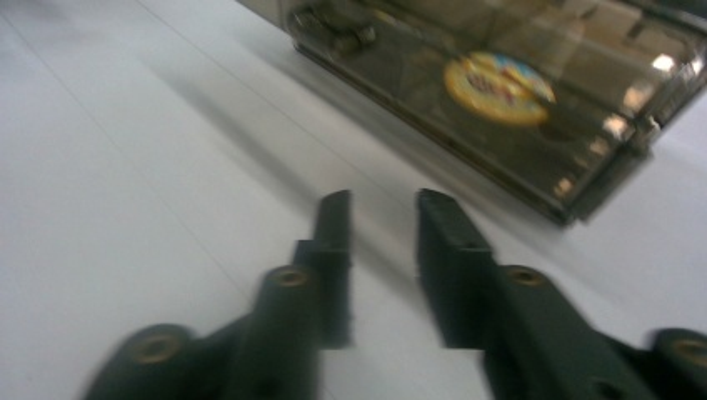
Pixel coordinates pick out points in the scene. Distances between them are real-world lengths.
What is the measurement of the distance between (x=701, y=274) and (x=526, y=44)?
153mm

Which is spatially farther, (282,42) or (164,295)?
(282,42)

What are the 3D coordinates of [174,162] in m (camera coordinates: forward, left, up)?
(0.203, 0.101, 0.021)

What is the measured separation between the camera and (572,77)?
15.7 centimetres

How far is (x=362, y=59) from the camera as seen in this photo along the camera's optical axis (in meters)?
0.24

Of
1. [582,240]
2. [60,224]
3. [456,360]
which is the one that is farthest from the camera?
[582,240]

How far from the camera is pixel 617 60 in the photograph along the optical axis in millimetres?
143

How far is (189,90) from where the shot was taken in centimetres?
24.5

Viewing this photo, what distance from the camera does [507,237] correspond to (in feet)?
0.63

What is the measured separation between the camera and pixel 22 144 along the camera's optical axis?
20.1 cm

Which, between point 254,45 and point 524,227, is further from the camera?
point 254,45

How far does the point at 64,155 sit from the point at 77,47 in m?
0.12

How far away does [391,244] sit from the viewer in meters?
0.18

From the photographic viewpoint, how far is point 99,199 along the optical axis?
0.18 meters

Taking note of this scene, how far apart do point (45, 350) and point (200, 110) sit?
0.495 ft

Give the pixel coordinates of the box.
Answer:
(501, 92)

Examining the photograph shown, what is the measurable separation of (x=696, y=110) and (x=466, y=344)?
343mm

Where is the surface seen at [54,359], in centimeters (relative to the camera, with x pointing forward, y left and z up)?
(13.6, 11.3, -6.0)
